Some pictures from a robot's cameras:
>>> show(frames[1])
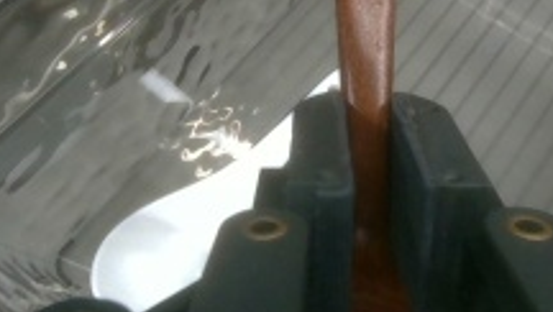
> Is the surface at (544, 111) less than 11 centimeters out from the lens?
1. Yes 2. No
2
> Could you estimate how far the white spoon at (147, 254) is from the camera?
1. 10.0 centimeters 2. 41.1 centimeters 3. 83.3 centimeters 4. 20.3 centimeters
4
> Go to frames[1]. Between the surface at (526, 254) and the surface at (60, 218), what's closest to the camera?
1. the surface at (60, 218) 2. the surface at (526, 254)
2
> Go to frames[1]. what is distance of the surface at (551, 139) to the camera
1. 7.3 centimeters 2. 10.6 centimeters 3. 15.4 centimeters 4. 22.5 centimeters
4
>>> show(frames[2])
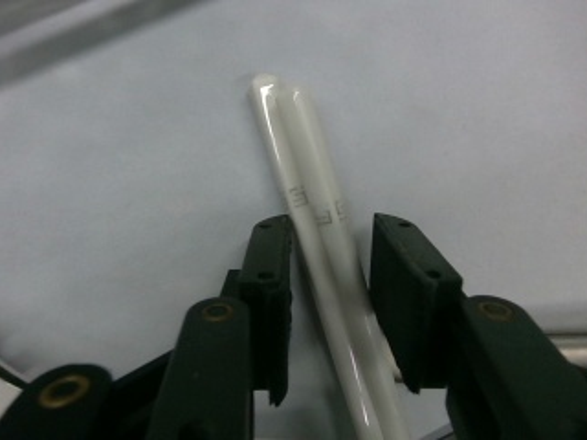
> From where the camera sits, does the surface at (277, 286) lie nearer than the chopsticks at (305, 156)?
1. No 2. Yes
2
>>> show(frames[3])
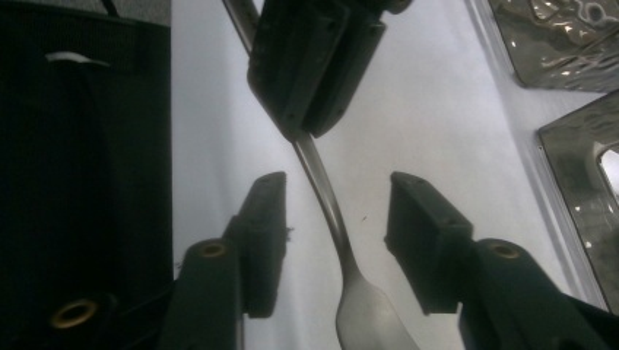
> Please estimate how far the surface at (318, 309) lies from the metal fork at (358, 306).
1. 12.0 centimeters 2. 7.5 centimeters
2
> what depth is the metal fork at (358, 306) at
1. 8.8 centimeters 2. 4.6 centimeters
1
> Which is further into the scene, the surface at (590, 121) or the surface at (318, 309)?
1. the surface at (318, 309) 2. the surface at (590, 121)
2
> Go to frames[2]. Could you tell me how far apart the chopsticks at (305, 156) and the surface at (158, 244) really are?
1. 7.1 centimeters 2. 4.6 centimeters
2
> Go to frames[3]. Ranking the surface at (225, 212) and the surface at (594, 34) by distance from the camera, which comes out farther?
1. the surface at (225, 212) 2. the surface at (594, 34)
2
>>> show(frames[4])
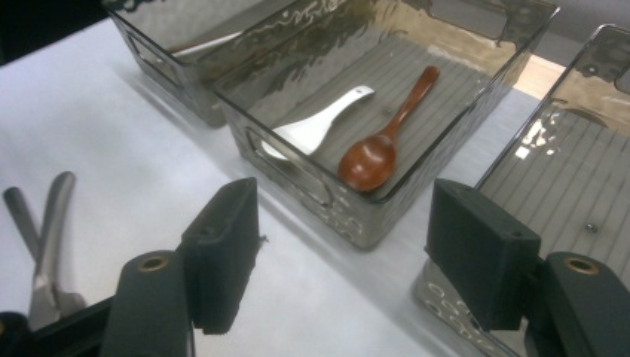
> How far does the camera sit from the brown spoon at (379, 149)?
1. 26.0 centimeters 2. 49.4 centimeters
1
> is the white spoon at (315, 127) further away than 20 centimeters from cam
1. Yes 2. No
1
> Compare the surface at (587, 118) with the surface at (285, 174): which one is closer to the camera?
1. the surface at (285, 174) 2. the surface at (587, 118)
1
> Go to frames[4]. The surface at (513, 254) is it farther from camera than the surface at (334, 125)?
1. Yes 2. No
2
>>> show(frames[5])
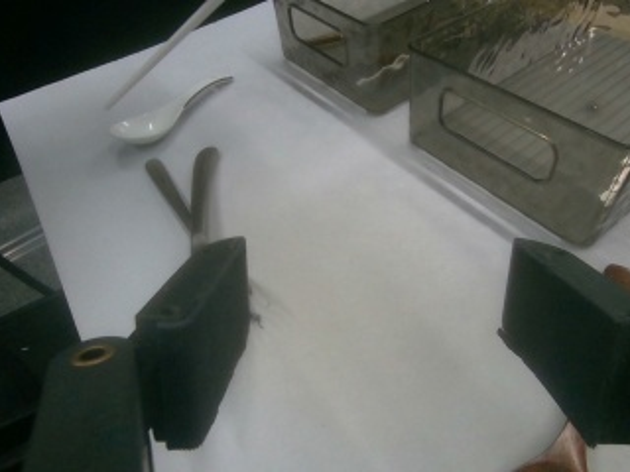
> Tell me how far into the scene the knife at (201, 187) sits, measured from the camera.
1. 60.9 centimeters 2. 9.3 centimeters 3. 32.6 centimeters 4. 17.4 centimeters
3
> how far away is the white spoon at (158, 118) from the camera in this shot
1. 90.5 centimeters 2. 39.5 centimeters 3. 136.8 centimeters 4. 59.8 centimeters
2
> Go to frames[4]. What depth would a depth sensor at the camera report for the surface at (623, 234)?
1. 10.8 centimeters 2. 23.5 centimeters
2
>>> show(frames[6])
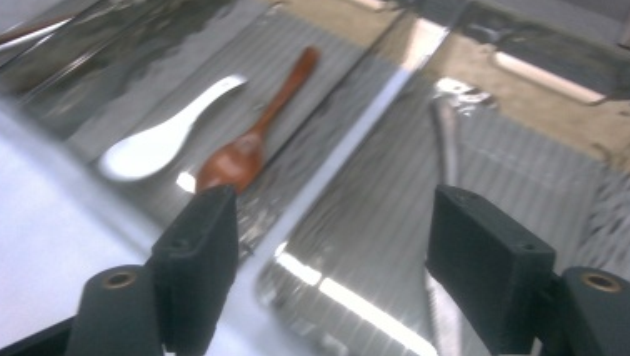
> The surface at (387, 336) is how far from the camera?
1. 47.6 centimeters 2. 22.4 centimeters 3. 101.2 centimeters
2
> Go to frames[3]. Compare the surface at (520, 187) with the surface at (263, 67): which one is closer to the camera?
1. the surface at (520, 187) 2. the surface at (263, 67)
2
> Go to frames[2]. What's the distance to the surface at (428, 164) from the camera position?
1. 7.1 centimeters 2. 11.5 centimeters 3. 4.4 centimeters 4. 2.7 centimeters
2
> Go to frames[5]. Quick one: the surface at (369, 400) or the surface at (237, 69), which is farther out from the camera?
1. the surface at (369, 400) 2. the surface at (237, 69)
2
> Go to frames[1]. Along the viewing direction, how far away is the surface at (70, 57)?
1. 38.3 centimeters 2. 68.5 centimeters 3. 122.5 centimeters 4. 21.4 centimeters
4
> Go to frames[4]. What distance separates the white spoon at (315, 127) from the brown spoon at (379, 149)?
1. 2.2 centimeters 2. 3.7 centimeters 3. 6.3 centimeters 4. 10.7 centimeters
3
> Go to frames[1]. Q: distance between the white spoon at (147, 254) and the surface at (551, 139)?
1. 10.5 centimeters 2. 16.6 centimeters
2
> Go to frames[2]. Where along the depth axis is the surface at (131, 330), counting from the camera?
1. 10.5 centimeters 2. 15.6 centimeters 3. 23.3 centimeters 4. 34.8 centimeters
1
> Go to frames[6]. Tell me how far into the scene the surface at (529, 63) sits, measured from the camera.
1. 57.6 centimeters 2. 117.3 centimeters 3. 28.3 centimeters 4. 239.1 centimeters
3
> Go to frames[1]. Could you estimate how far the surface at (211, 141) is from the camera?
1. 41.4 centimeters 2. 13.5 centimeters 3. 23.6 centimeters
3
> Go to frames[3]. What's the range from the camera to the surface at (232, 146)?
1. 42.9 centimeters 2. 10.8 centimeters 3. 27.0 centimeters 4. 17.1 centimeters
4
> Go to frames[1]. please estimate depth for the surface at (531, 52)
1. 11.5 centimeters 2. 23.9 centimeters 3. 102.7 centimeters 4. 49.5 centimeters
2
